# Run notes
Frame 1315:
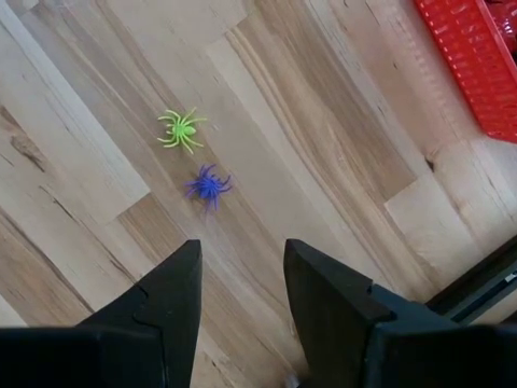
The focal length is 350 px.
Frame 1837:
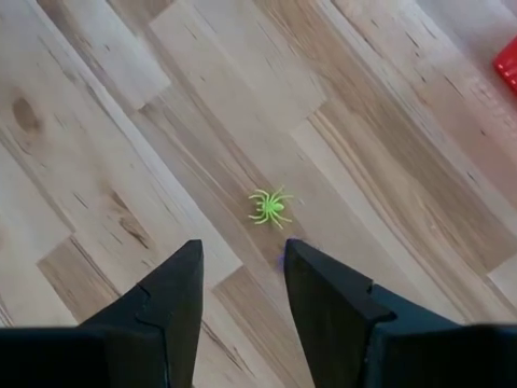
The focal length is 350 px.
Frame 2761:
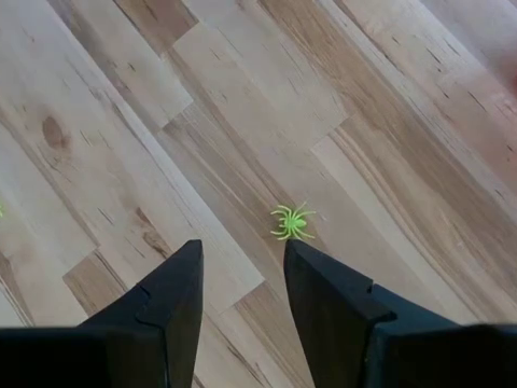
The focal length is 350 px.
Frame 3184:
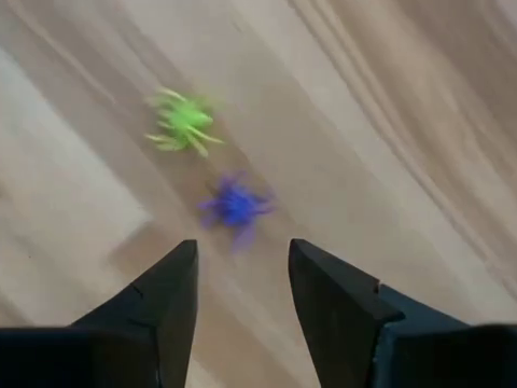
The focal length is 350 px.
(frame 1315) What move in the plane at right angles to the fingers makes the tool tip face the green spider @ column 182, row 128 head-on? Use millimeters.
Shift 34 mm left and 12 mm up.
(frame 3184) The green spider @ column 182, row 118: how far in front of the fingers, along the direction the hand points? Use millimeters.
59 mm forward.
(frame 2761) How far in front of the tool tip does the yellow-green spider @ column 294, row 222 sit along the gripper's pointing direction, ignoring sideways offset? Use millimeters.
145 mm in the pointing direction.
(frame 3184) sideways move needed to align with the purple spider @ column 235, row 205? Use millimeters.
About 1 mm left.
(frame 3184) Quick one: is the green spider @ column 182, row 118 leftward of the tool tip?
yes
